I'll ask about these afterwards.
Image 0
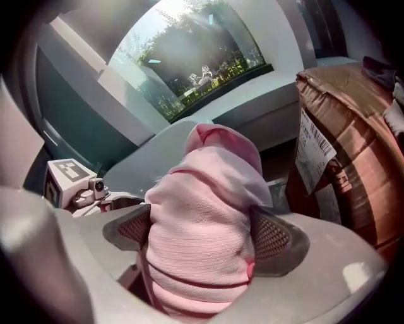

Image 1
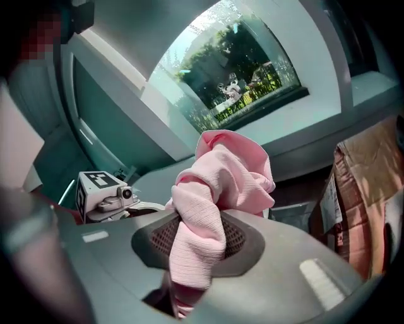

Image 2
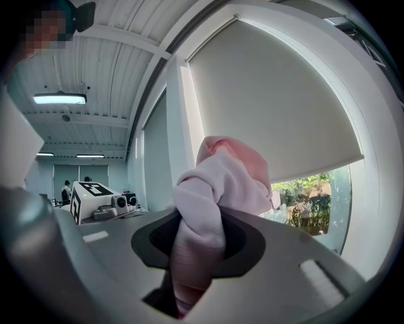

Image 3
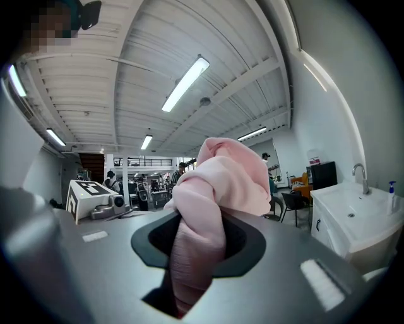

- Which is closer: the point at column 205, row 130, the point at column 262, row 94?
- The point at column 262, row 94.
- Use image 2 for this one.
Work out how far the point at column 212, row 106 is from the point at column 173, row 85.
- 0.458 metres.
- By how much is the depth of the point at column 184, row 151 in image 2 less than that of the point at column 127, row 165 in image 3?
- 3.122 metres.
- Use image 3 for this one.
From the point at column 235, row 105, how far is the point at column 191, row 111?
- 1.175 metres.
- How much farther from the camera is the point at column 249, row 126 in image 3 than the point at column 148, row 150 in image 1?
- 2.148 metres.
